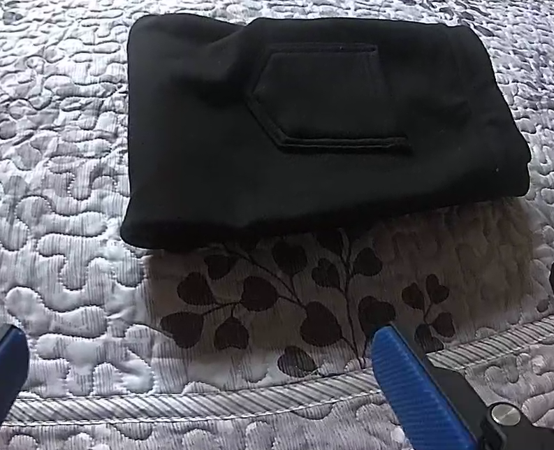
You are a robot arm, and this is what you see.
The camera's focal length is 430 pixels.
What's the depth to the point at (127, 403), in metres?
0.212 metres

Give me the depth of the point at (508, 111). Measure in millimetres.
310 millimetres

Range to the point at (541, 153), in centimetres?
36.7 centimetres

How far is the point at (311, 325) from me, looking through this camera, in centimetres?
25.6 centimetres

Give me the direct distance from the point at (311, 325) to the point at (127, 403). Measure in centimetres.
11.7 centimetres

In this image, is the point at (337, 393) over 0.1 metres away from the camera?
yes

